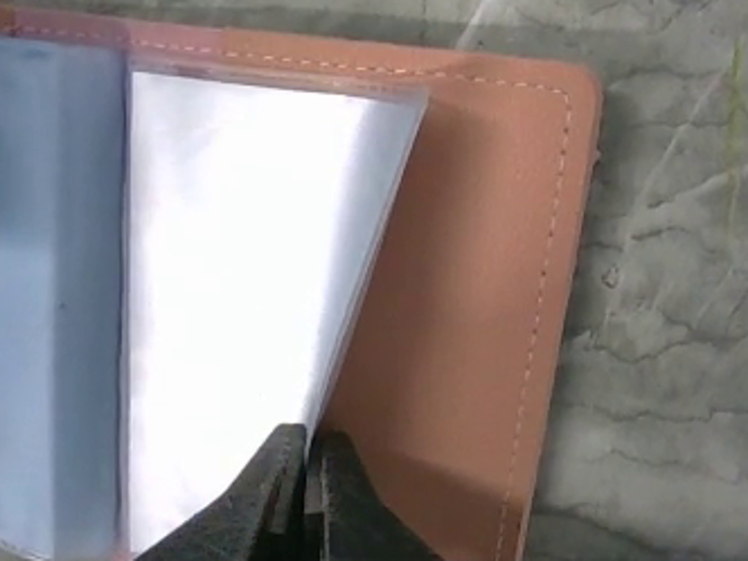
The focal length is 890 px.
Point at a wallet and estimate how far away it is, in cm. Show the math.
Position in the image: (70, 251)
Edge pixels: (67, 557), (123, 19)
Size in the image = √((123 - 67)² + (557 - 19)²) = 541 px
Physical size ≈ 9.7 cm
Depth = focal length × physical size / size in the image = 890 × 9.7 / 541 = 16.0 cm
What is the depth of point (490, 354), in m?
0.141
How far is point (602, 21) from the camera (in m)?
0.126
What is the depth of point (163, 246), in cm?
15.1
